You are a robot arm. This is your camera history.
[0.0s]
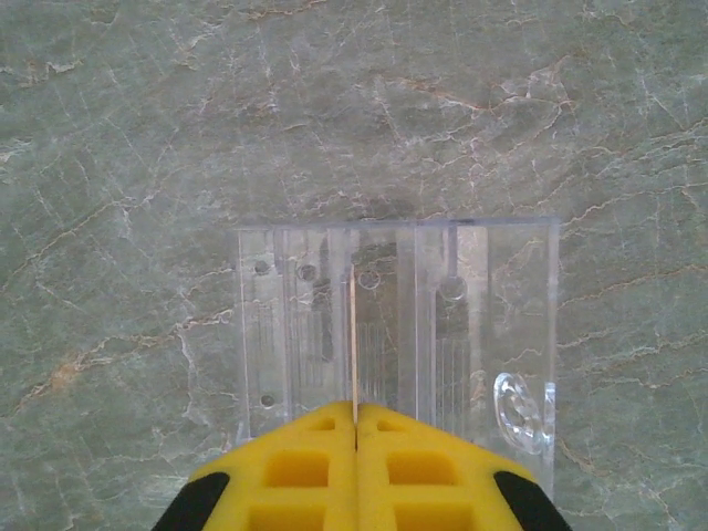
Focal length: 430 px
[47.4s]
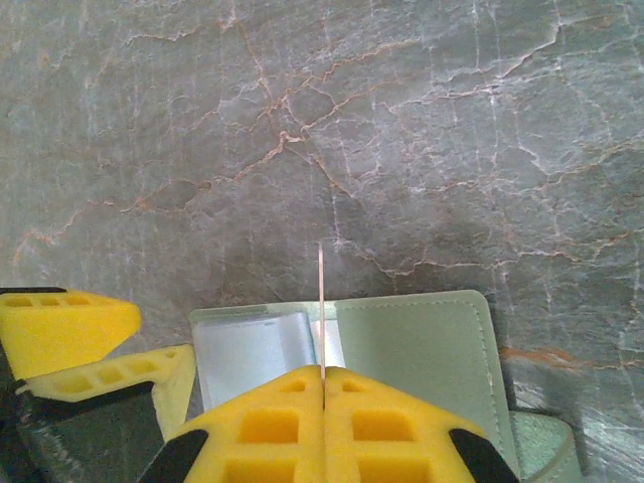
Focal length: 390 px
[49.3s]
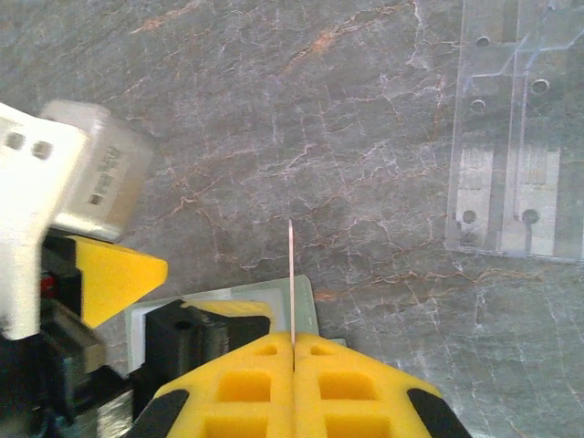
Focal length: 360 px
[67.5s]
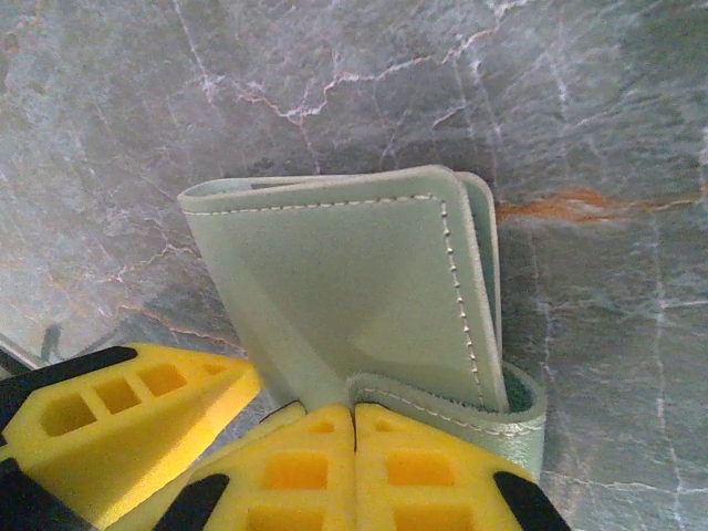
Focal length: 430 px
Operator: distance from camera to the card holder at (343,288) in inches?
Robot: 3.3 in
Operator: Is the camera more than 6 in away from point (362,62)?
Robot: No
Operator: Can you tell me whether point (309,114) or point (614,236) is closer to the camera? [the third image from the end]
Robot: Point (614,236)
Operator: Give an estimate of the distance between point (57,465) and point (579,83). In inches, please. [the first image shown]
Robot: 11.8 in
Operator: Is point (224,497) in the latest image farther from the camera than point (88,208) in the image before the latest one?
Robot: No
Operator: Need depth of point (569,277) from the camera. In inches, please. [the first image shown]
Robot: 7.4 in
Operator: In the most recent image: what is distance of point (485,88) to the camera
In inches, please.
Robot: 2.8 in
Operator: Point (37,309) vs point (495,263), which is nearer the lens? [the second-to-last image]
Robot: Point (37,309)
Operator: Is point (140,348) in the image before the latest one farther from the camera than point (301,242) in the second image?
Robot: Yes
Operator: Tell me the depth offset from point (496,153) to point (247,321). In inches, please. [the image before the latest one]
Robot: -2.3 in
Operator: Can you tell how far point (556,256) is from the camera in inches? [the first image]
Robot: 7.4 in
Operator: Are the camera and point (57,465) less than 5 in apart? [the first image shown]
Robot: No
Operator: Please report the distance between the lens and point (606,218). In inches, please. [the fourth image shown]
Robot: 2.7 in
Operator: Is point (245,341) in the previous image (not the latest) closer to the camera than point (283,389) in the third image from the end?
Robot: No
